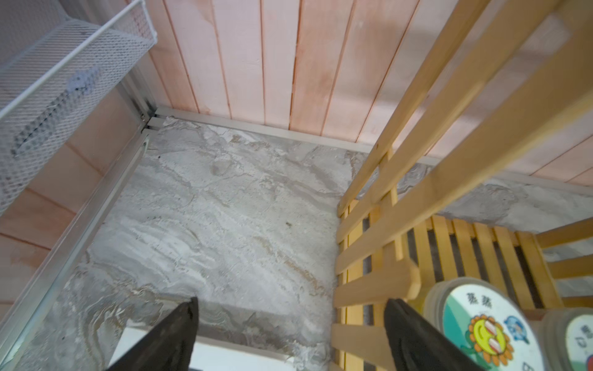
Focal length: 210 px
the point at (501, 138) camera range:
3 inches
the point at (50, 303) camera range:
9 inches
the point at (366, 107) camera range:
14 inches
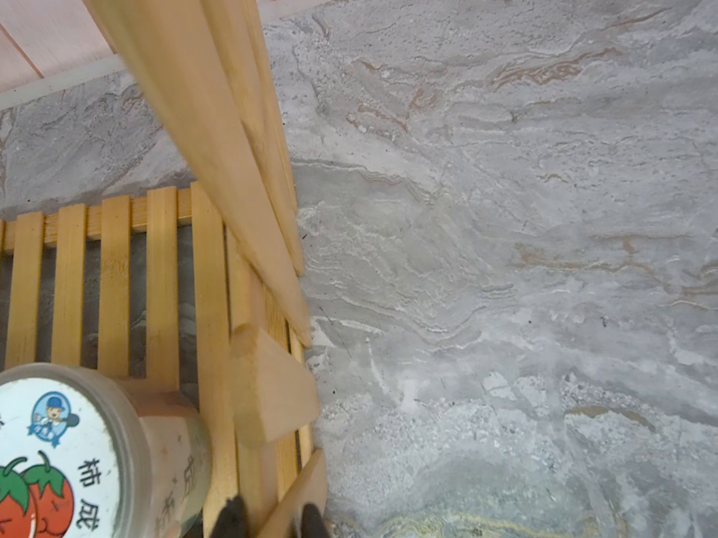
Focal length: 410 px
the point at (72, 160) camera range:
11 inches
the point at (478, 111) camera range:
12 inches
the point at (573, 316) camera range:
10 inches
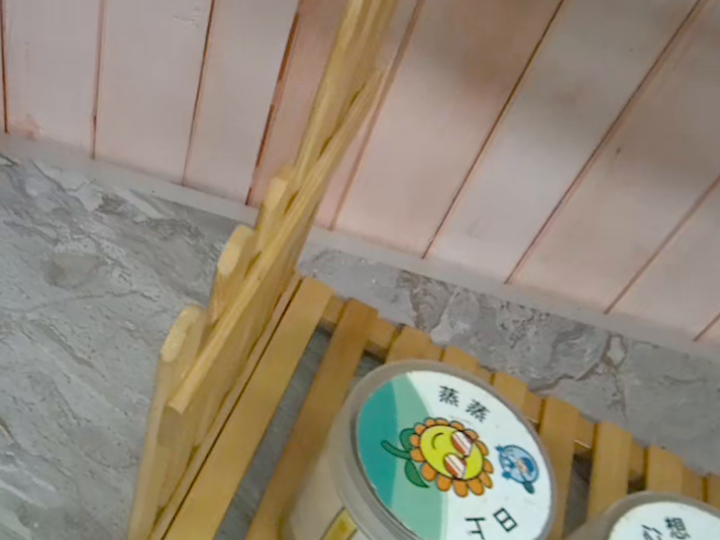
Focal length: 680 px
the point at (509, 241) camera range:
21 inches
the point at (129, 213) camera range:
17 inches
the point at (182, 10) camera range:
17 inches
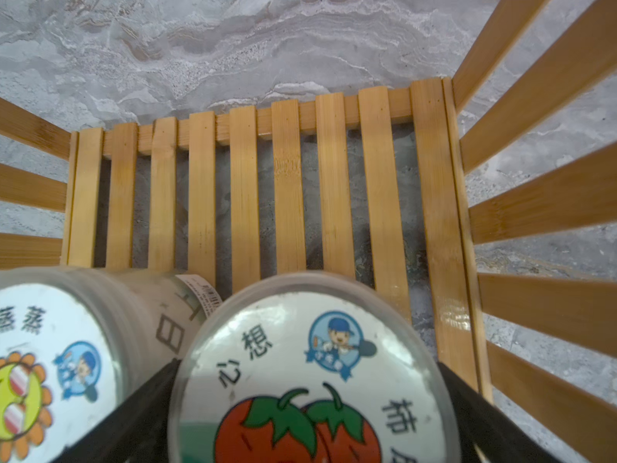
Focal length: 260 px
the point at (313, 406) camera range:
3 inches
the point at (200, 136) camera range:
7 inches
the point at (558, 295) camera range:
4 inches
